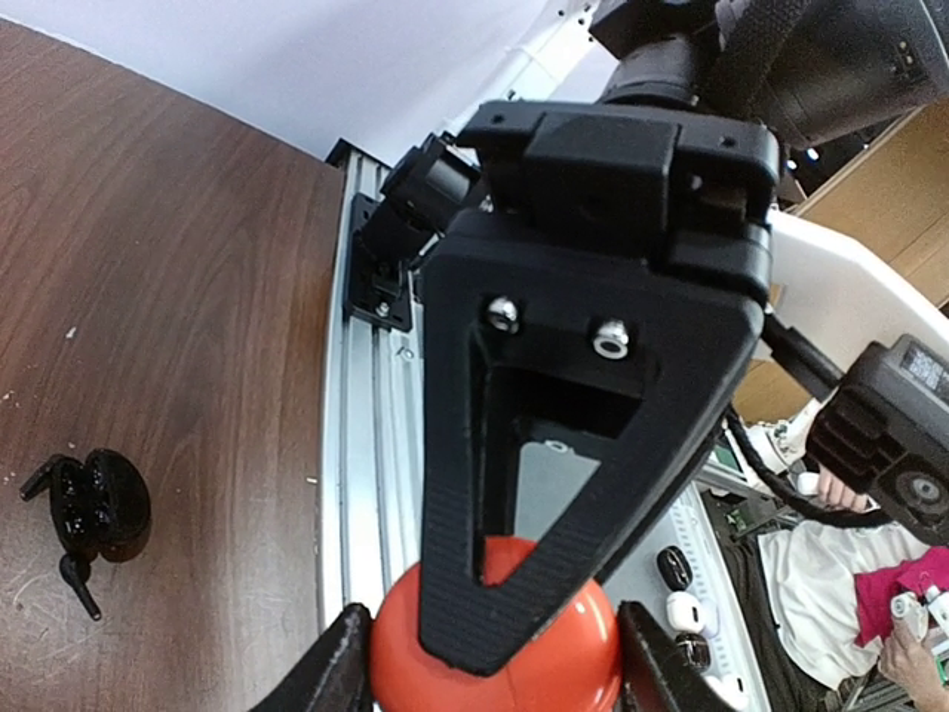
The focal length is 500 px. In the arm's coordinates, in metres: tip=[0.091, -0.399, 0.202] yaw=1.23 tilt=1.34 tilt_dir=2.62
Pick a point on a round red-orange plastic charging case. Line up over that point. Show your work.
Round red-orange plastic charging case: pixel (571, 675)
Spot straight below the gripper: (492, 628)
Error right in the picture ≈ 0.005 m
Error up in the picture ≈ -0.013 m
Picture right, in the arm's axes = (cos(yaw), sin(yaw)) = (cos(1.23), sin(1.23)) = (0.334, 0.942)
Picture up, in the arm's axes = (-sin(yaw), cos(yaw)) = (-0.942, 0.334)
Move = error right * picture right + error up * picture up = 0.005 * (0.334, 0.942) + (-0.013) * (-0.942, 0.334) = (0.014, 0.000) m
Goal = tip + move = (0.091, -0.399) + (0.014, 0.000) = (0.105, -0.399) m
Distance to move = sqrt(0.014^2 + 0.000^2) = 0.014 m
Already lined up (within 0.02 m)? 0.014 < 0.02, so yes
